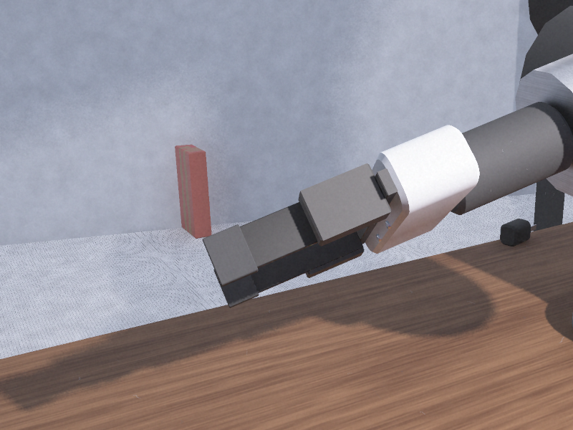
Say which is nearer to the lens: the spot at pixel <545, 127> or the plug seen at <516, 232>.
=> spot at pixel <545, 127>
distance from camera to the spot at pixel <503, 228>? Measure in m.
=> 0.87
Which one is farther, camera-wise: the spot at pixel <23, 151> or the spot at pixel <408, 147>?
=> spot at pixel <23, 151>
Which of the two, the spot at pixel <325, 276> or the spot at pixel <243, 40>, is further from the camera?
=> spot at pixel <243, 40>
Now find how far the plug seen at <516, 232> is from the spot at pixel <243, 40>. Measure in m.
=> 2.07
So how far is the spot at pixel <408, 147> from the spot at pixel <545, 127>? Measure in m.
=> 0.10
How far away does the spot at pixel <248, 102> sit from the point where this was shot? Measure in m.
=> 2.84
